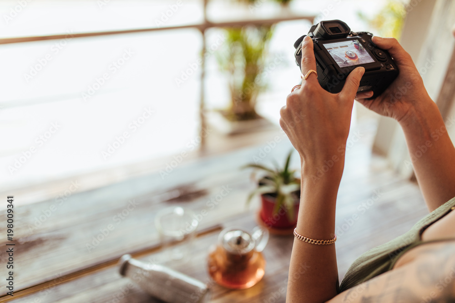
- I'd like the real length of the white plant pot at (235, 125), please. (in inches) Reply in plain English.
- The longest side of the white plant pot at (235, 125) is approximately 13.4 in.
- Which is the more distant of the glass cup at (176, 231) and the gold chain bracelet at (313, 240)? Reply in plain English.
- In terms of distance to the camera, between the glass cup at (176, 231) and the gold chain bracelet at (313, 240) the larger belongs to the glass cup.
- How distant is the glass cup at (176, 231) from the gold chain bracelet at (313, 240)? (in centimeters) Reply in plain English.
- The straight-line distance between the gold chain bracelet at (313, 240) and the glass cup at (176, 231) is 33.7 cm.
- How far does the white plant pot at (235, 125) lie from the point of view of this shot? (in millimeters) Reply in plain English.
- The z-distance from the camera to the white plant pot at (235, 125) is 2433 mm.
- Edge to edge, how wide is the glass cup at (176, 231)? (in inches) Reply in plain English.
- The glass cup at (176, 231) is approximately 2.9 in in width.
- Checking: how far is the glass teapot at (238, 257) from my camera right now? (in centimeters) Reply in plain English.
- In this image, the depth of the glass teapot at (238, 257) is roughly 83.9 cm.
